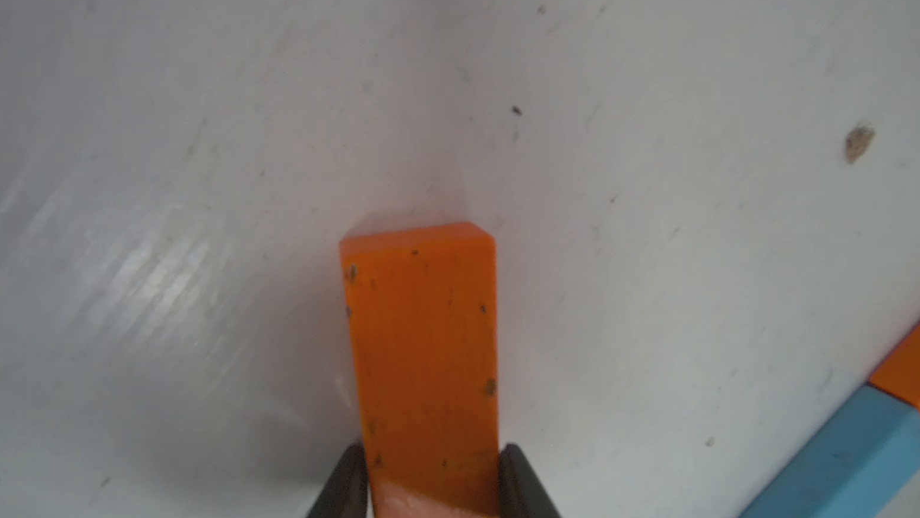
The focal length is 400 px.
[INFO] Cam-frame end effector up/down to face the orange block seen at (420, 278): up
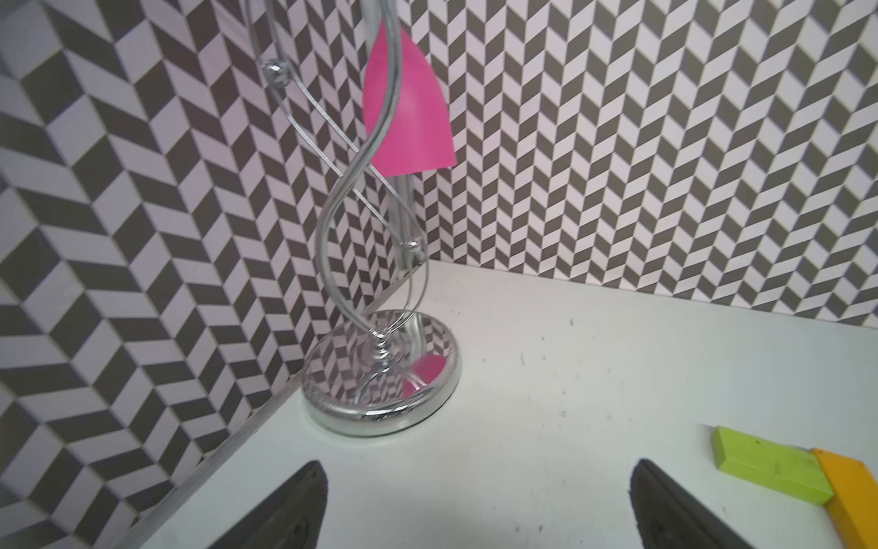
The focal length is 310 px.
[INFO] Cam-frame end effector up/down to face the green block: down
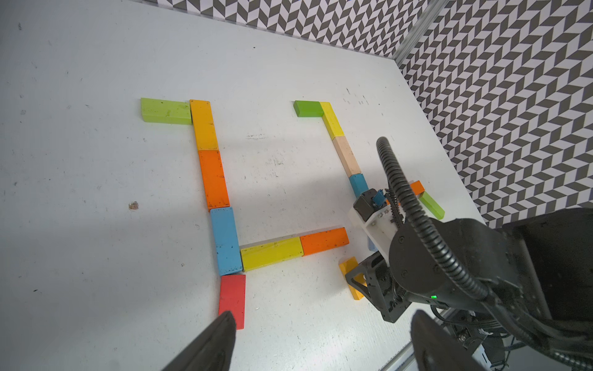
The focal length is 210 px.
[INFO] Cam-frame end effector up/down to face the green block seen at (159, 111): up
